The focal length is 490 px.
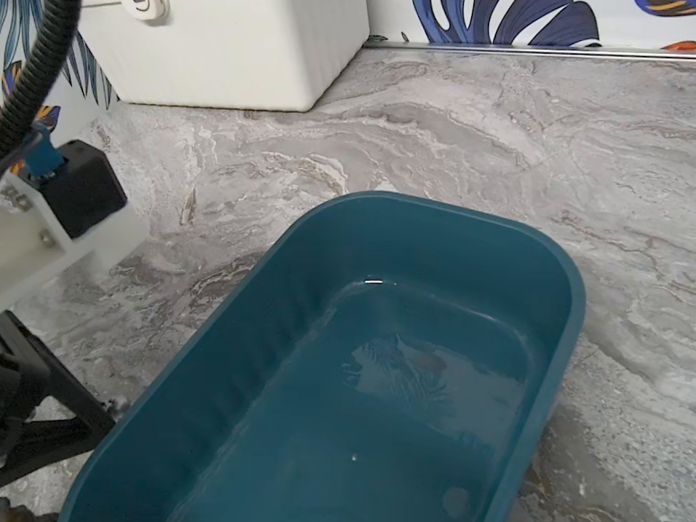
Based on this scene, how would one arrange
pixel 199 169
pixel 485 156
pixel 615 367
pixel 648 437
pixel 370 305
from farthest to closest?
pixel 199 169 → pixel 485 156 → pixel 370 305 → pixel 615 367 → pixel 648 437

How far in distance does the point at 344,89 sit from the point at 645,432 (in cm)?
42.6

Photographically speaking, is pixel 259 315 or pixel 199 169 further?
pixel 199 169

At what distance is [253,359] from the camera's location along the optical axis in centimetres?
28.6

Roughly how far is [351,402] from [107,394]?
16.9 centimetres

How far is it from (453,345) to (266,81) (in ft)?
1.150

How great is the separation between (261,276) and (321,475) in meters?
0.108

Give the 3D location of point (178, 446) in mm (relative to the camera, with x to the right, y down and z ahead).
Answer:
(-90, 91, 250)

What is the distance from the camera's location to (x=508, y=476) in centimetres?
17.7

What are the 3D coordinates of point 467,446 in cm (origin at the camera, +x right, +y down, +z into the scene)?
(6.0, 8.8, 24.9)

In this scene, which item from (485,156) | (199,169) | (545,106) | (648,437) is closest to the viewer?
(648,437)

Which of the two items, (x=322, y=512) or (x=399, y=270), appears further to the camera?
(x=399, y=270)

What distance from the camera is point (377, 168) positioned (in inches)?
17.10

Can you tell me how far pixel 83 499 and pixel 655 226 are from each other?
0.359 m

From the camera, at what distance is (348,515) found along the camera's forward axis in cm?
23.7

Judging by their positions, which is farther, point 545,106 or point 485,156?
point 545,106

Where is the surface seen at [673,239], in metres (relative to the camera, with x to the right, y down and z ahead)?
(0.203, -0.012, 0.318)

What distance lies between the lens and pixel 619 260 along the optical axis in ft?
1.035

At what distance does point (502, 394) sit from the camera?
10.41 inches

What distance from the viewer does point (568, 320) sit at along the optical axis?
0.218m

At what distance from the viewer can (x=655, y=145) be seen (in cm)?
38.2

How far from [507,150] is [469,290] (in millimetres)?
167

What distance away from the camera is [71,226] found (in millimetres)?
186
